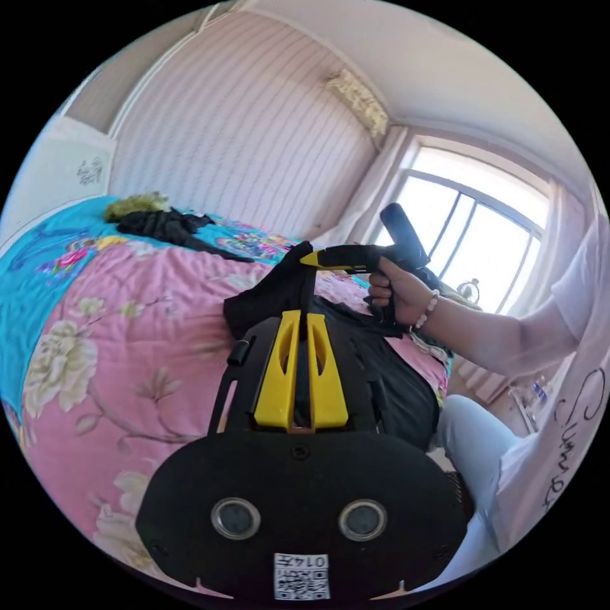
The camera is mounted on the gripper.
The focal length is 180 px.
**What's the depth of the spot at pixel (340,276) in this frame? Reply in plain English.**
By my estimate, the spot at pixel (340,276) is 1.56 m from the camera.

**The spot at pixel (371,196) — depth? Reply in plain English.**
The camera is separated from the spot at pixel (371,196) by 2.28 m.

**The spot at pixel (247,163) closer than the spot at pixel (424,215)? Return a boolean.**
True

**Can you tell if the spot at pixel (449,218) is more than 1 m away from the camera? Return a boolean.**
True

**Check: the spot at pixel (323,208) nearer than 6 m to camera? Return a boolean.**
True

**What's the z-distance of the spot at pixel (441,255) from the camera? Reply in plain English.**
Relative to the camera, the spot at pixel (441,255) sits at a depth of 2.00 m.

**How much distance lies between the spot at pixel (371,196) and the spot at pixel (424,215), point to point? Reply in plain English.**
The distance separating the spot at pixel (371,196) and the spot at pixel (424,215) is roughly 0.86 m.

**How much distance lies between the spot at pixel (247,163) and the spot at pixel (449,218), point to point? Reply in plain English.**
The estimated distance from the spot at pixel (449,218) to the spot at pixel (247,163) is 2.73 m.

